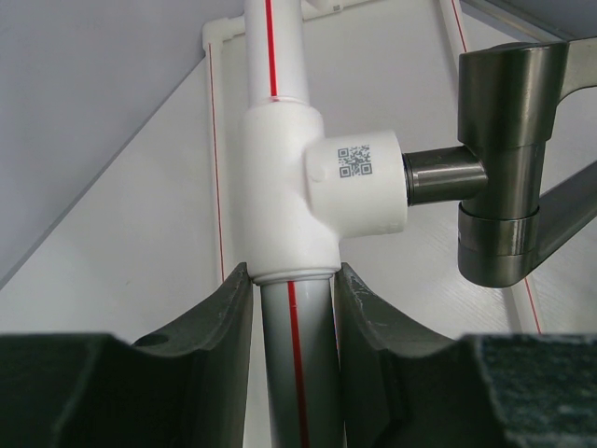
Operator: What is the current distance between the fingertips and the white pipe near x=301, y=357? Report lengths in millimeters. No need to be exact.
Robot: Roughly 38 millimeters.
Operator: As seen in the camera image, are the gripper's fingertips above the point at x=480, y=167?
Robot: No.
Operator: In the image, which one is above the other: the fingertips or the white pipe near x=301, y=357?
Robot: The fingertips.
